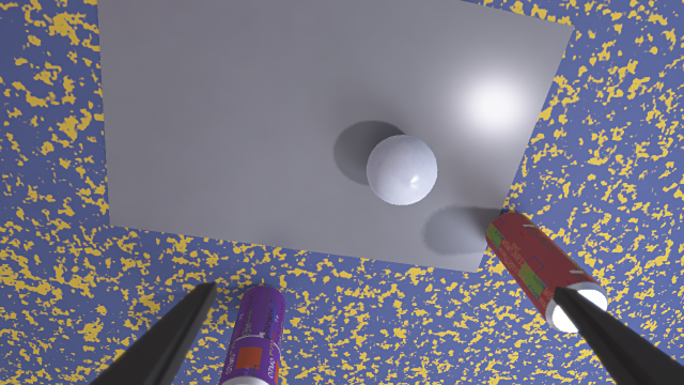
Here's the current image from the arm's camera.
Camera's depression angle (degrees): 66
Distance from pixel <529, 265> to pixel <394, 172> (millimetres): 154
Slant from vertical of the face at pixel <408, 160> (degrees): 55
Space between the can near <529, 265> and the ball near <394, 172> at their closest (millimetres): 103
